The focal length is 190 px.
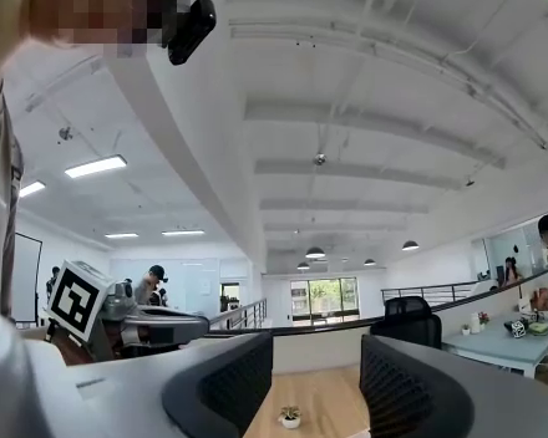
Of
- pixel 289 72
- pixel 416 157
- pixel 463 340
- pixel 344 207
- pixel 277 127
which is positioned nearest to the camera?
pixel 463 340

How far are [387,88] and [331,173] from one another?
210.2 cm

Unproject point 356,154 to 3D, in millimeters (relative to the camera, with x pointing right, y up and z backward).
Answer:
(1644, 1368, -3575)

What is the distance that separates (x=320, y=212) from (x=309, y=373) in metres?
5.069

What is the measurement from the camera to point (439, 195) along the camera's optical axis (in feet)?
14.428

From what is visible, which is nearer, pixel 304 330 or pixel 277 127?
pixel 304 330

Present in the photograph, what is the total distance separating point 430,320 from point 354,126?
2.730m

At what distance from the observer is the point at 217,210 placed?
7.404 ft

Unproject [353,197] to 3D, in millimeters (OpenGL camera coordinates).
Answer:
(2232, 674, -5082)

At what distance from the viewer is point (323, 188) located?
4.735 metres

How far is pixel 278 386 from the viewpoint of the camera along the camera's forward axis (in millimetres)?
766

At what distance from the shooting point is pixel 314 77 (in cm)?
210.9

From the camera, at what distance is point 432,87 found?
5.878ft

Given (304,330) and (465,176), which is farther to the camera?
(465,176)

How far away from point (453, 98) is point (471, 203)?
3.690 m

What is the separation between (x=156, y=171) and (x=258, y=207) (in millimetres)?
2669

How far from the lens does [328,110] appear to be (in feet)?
8.500

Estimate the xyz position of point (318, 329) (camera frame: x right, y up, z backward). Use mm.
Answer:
(265, -710, -1056)

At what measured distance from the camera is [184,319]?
0.692 feet

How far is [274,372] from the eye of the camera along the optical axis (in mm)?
934

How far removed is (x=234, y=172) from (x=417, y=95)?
111.71 inches

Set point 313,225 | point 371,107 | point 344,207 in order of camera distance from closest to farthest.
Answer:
point 371,107 < point 344,207 < point 313,225

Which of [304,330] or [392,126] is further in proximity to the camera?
[392,126]
